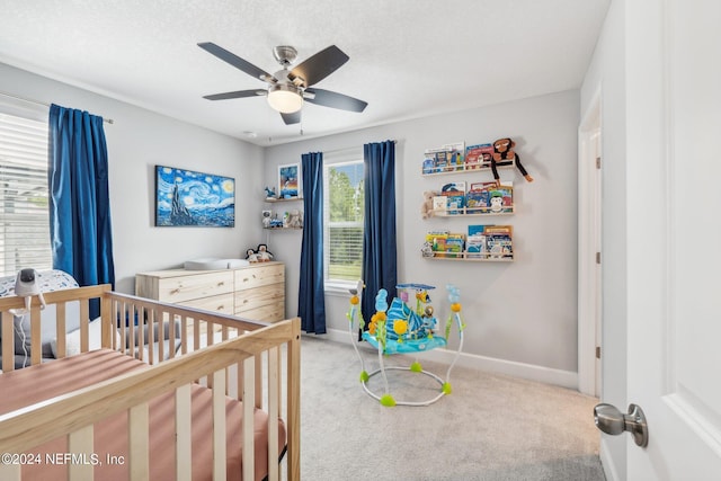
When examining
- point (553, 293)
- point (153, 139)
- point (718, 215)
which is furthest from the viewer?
point (153, 139)

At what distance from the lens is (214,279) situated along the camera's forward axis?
3.18 m

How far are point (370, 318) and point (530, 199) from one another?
1904 mm

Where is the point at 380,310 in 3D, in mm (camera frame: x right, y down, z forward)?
(146, 519, 2352)

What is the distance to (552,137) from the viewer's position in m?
2.60

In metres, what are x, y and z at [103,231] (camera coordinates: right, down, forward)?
(-2.15, -0.08, 2.64)

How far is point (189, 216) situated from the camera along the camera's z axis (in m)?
3.41

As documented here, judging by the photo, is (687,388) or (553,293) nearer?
(687,388)

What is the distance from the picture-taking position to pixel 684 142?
0.45 meters

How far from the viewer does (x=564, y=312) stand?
2578mm

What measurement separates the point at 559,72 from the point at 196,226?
3.62m

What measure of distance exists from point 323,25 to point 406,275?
2263mm

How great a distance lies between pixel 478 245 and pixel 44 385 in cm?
290

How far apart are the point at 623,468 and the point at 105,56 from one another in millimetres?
3699

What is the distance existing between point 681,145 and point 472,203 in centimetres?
248

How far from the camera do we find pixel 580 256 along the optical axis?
7.97ft

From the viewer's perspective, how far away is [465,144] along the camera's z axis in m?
2.96

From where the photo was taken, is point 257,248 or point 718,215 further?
point 257,248

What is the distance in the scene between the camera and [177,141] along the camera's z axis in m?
3.29

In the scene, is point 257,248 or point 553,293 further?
point 257,248

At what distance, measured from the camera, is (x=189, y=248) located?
3.43m

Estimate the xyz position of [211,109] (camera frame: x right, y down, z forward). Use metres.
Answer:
(-1.43, -1.25, 3.04)

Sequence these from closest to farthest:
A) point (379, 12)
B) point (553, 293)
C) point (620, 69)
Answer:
point (620, 69) < point (379, 12) < point (553, 293)
